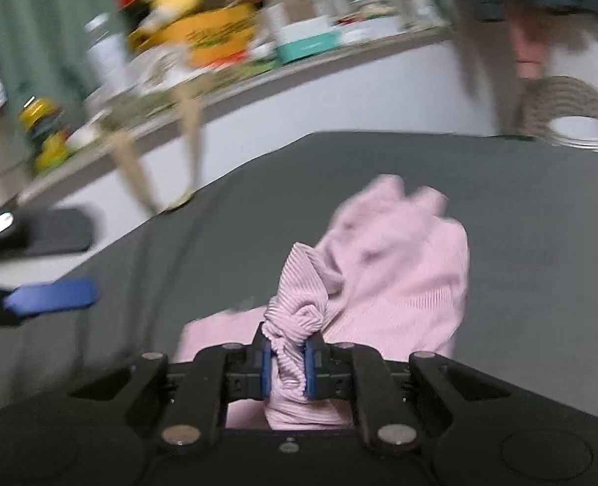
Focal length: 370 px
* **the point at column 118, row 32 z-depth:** 92.7 cm
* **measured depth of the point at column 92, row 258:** 53.8 cm
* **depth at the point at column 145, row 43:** 90.6 cm
